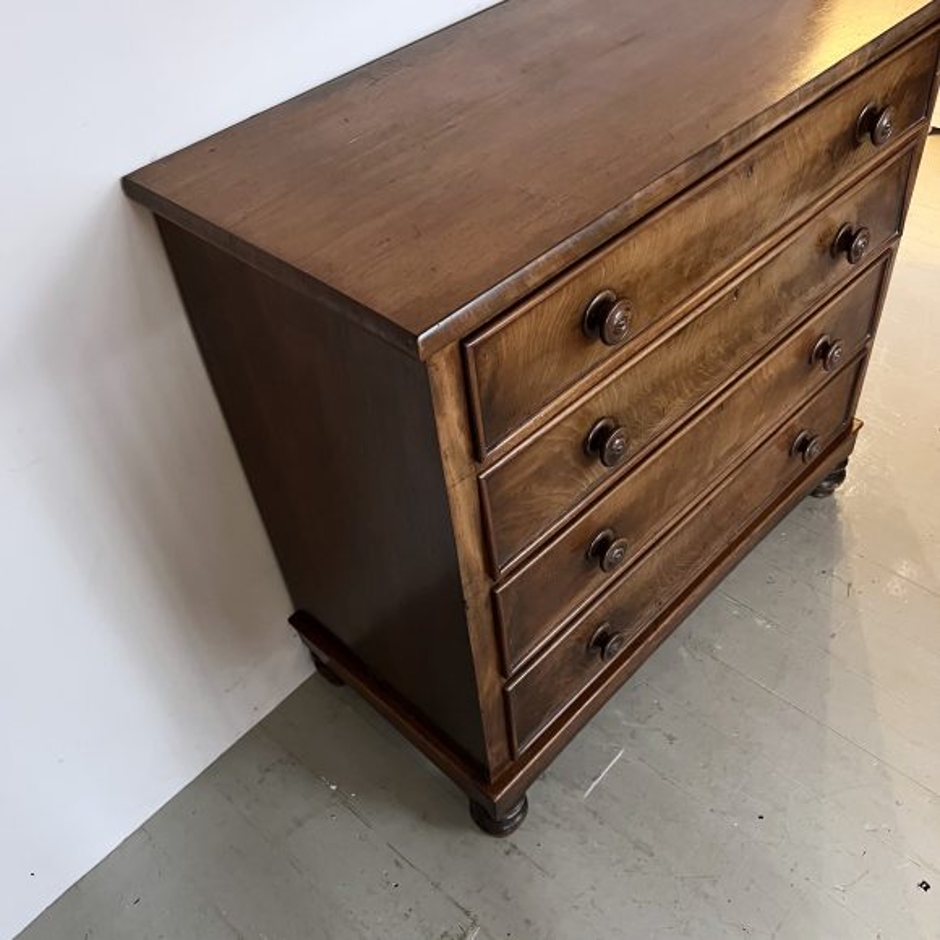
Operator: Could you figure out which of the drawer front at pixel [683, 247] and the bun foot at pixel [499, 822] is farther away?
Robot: the bun foot
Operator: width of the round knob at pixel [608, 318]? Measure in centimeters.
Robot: approximately 6.0 centimeters
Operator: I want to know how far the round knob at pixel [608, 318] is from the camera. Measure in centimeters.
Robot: approximately 179.4 centimeters
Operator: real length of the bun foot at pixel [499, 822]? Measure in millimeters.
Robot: approximately 81 millimeters
